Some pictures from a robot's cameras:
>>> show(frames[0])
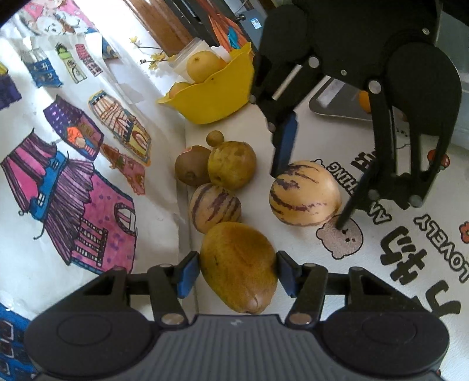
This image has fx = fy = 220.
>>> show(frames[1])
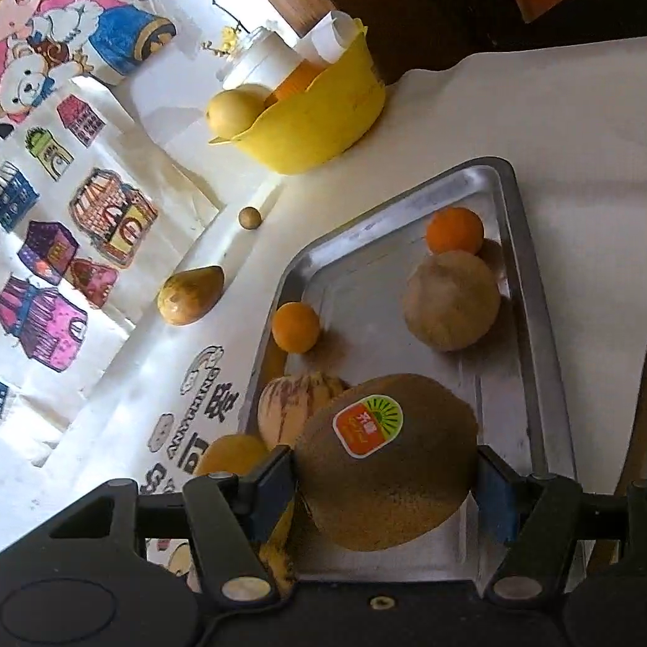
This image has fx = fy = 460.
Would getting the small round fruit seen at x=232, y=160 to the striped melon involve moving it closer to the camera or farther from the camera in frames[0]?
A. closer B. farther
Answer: A. closer
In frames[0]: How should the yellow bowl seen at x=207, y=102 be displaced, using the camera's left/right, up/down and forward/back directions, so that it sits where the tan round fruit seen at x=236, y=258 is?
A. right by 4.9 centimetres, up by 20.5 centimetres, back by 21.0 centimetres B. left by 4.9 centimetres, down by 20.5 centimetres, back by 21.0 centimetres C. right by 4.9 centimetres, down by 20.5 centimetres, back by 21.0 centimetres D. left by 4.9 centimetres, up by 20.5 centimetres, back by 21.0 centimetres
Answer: C. right by 4.9 centimetres, down by 20.5 centimetres, back by 21.0 centimetres
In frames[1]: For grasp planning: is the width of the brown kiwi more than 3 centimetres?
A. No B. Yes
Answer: B. Yes
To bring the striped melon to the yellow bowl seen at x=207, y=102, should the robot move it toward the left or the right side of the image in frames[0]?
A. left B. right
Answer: A. left
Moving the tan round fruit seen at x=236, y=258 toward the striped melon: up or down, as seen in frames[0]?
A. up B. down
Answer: A. up
